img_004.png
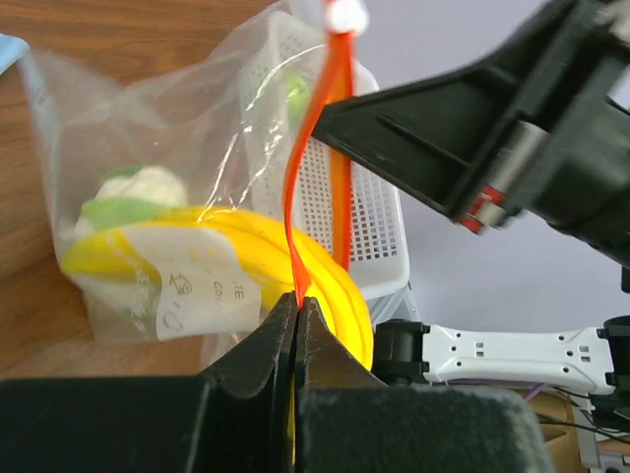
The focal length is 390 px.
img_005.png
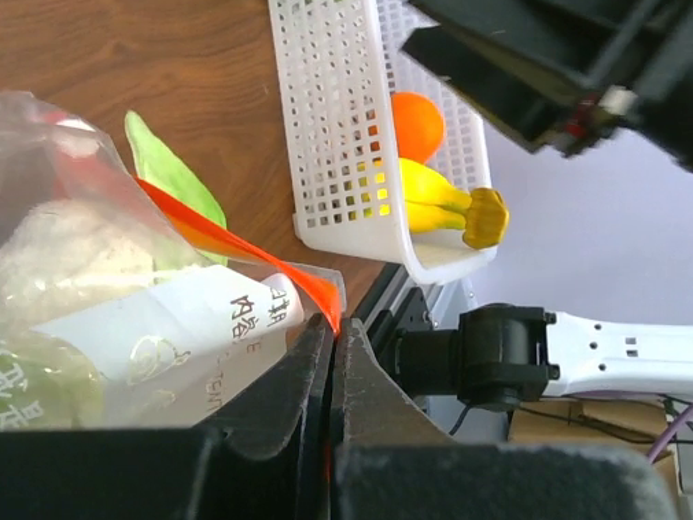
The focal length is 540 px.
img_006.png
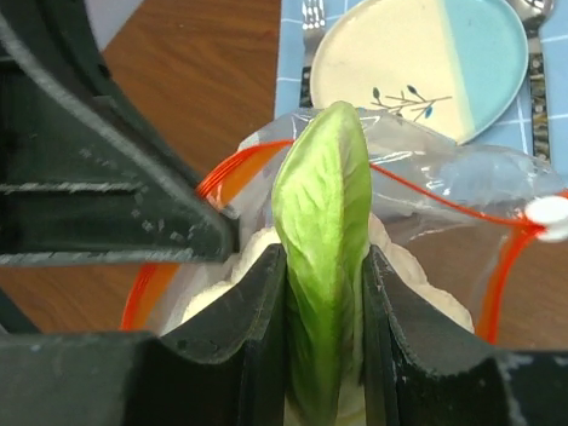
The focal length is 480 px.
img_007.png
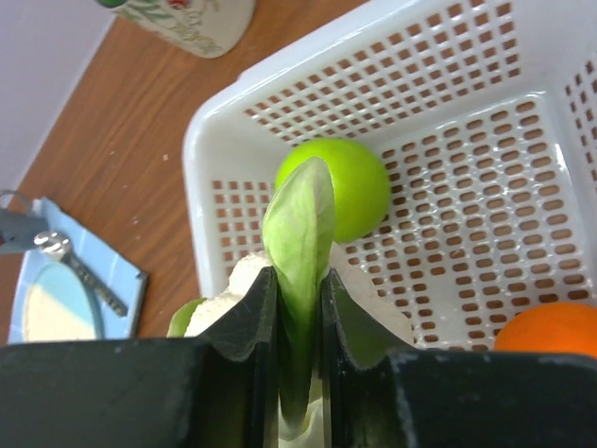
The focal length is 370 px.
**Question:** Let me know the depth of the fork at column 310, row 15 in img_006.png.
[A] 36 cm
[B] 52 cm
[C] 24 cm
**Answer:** B

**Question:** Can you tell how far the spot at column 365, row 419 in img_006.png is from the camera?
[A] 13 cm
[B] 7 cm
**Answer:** A

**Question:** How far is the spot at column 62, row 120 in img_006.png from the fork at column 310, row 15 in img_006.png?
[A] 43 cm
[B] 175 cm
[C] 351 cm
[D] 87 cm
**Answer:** A

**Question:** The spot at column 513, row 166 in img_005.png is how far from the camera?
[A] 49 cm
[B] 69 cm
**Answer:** B

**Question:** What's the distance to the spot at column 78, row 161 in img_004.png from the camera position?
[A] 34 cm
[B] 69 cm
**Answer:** A

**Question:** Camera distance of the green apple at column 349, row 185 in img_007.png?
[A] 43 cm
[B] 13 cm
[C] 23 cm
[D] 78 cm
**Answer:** C

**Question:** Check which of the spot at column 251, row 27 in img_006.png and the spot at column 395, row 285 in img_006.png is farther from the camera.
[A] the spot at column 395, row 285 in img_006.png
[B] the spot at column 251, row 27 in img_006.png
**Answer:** B

